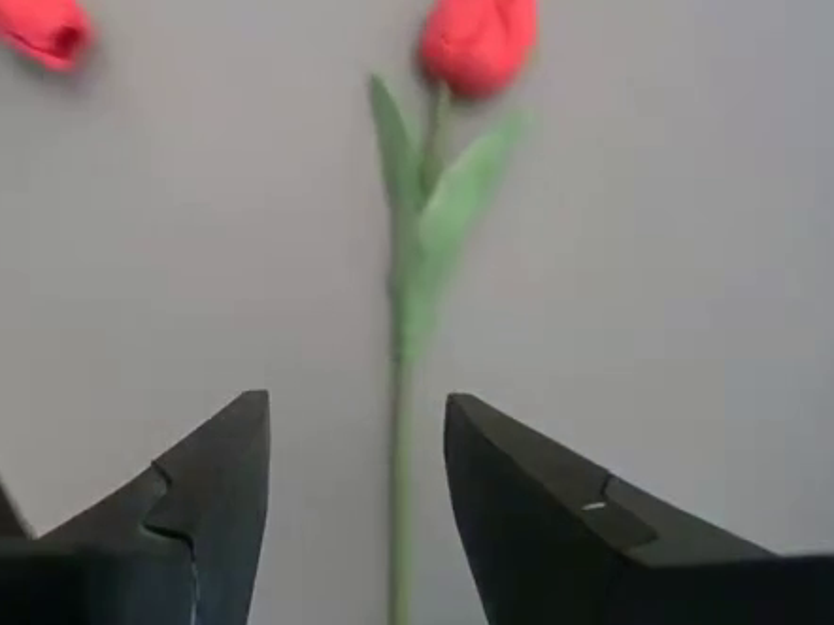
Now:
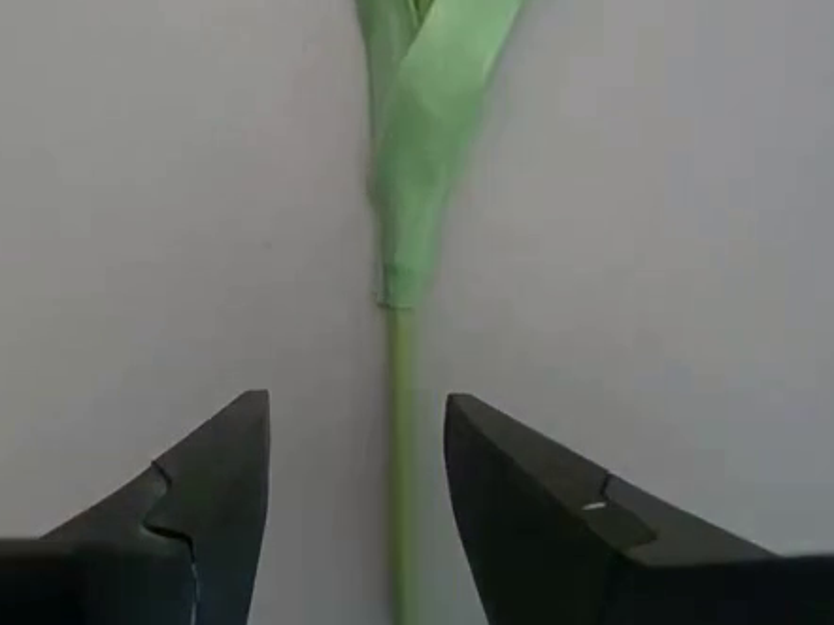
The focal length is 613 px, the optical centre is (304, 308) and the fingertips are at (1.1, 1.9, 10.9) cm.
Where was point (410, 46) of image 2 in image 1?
[425, 205]
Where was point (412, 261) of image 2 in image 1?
[414, 332]
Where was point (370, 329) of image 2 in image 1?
[381, 376]
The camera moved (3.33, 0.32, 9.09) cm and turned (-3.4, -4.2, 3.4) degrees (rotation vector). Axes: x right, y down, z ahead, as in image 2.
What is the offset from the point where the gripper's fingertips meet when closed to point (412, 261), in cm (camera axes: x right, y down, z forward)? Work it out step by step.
Same point in image 1: (414, 332)
Lens distortion: small
Corrected for the turn = (414, 332) rotated by (3.4, 4.2, -3.4) degrees = (461, 288)
Parallax in x = 461 - 412 = 49 px
Pixels from centre = 461 - 304 = 157 px
Depth = (focal length · move right - pixels from centre · move ahead) / parallax = (613 · 3.33 - 157 · 9.09) / 49 = (2041.29 - 1427.13) / 49 = 614.16 / 49 = 12.5 cm
Right of the camera = (x - centre x) · depth / focal length = (412 - 304) · 12.5 / 613 = 2.2 cm
Down from the camera = (y - centre y) · depth / focal length = (261 - 308) · 12.5 / 613 = -1.0 cm
Offset = (right, down, depth) - fingertips = (2.2, -1.0, 12.5) - (1.1, 1.9, 10.9) = (1.1, -2.9, 1.6) cm
Between the fingers? no
